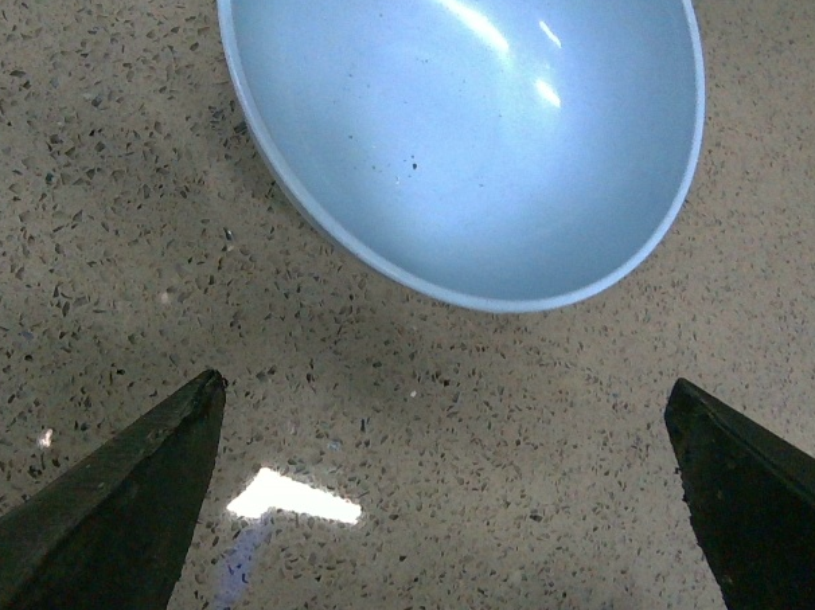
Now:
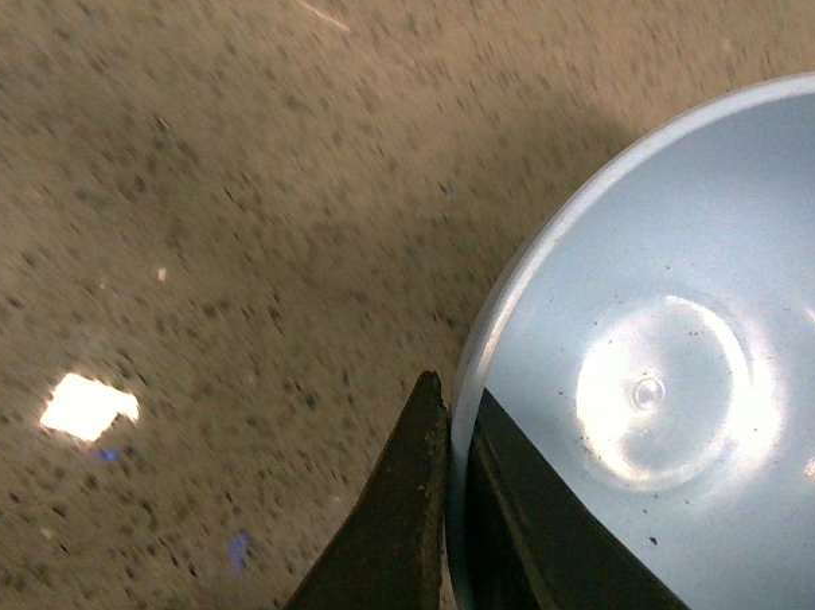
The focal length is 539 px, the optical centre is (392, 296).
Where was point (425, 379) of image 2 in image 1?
on the gripper
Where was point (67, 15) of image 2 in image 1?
[164, 157]
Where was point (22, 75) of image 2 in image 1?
[130, 205]
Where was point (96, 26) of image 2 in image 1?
[183, 164]
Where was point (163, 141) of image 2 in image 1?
[231, 250]
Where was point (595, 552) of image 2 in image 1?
on the gripper
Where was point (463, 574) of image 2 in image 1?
on the gripper
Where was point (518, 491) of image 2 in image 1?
on the gripper
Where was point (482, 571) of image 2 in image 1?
on the gripper
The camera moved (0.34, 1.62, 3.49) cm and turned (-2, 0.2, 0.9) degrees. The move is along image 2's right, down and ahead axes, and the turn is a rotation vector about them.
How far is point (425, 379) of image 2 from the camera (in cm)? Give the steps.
In image 1: it moves with the camera, so can't triangulate
Depth ≈ 9.8 cm
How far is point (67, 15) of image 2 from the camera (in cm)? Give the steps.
In image 1: (164, 157)
Lens distortion: small
With the camera's turn undone = (164, 157) rotated by (2, -0.2, -0.9) degrees = (157, 140)
Disparity in y = 140 - 15 = 125 px
Pixels from centre = 140 - 296 = -156 px
Depth = (focal length × move down - pixels from centre × move ahead) / disparity = (539 × 1.62 - (-156) × 3.49) / 125 = (873.18 - (-544.44)) / 125 = 1417.62 / 125 = 11.3 cm
